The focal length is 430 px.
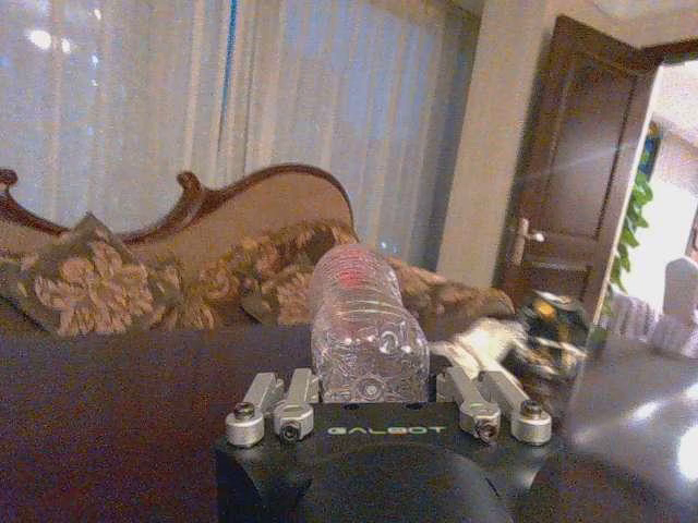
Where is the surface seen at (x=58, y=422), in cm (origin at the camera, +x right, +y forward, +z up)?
(-20.9, 30.5, -11.1)

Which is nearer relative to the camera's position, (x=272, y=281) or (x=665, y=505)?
(x=665, y=505)

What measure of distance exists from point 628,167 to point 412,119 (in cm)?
139.5

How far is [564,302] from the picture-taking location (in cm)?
53.9

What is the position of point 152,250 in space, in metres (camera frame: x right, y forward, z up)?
(-0.749, 1.619, 0.064)

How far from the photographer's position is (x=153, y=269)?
1.400 metres

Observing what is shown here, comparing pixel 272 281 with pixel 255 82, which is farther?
pixel 255 82

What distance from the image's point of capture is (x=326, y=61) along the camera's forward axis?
2603mm

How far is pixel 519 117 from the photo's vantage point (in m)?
2.329

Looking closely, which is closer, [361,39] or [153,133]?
[153,133]

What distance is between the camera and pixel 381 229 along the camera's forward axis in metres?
3.079

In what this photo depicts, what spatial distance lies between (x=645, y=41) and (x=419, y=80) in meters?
1.334

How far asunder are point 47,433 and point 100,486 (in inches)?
2.92

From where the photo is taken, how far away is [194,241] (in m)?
1.720

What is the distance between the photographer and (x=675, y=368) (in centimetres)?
69.2

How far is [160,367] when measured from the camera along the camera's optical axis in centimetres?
41.3

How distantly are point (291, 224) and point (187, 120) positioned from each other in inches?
37.55

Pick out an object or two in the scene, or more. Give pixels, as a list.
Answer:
- bottle (365, 332)
